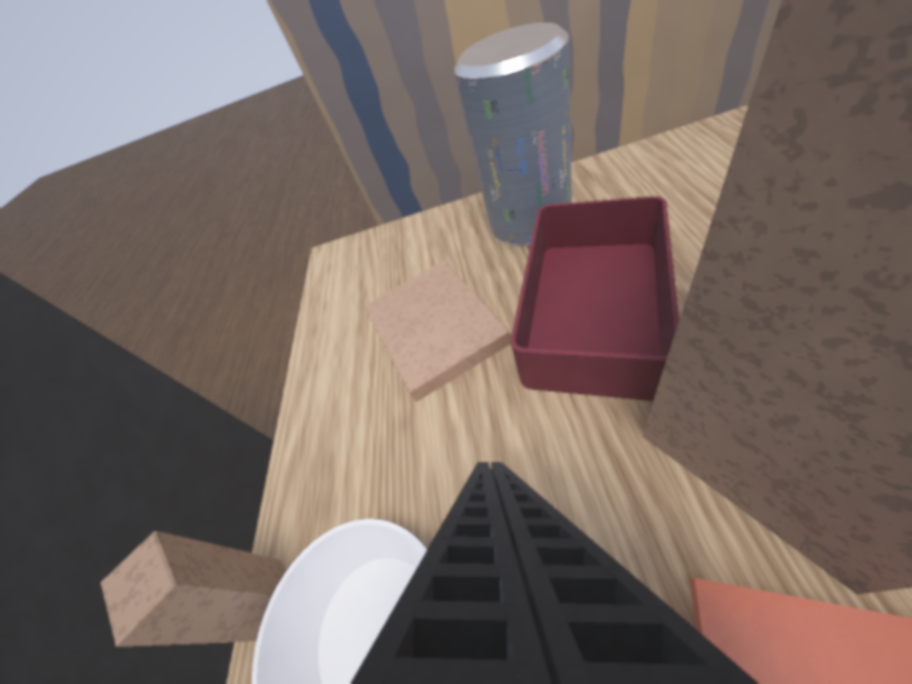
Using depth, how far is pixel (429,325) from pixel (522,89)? 5.7 inches
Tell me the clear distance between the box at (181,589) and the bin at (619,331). 6.0 inches
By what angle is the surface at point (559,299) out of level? 0 deg
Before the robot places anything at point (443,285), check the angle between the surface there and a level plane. 0 deg
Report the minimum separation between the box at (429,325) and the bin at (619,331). 0.3 inches
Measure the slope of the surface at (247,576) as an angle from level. 90 deg
